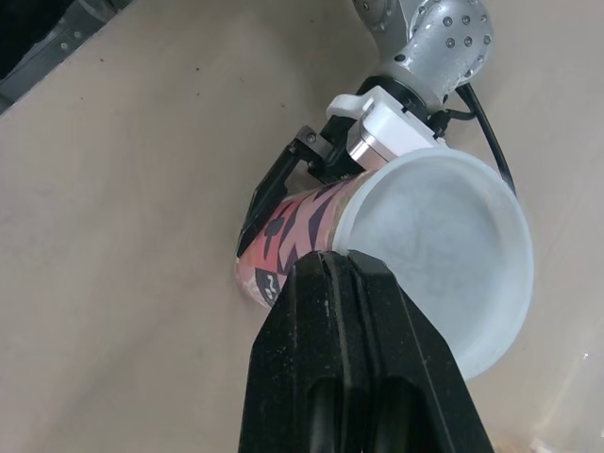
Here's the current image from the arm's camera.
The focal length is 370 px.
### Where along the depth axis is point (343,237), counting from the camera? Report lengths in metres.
I'd estimate 0.102 m.

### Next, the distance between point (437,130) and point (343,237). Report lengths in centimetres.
It comes to 13.8 cm.

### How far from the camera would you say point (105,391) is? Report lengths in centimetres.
Maybe 22.2 cm.

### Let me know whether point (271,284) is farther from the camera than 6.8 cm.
Yes.

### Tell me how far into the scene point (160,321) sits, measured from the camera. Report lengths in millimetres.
It's 232 mm away.

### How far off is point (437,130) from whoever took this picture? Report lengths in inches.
8.2 in or so.

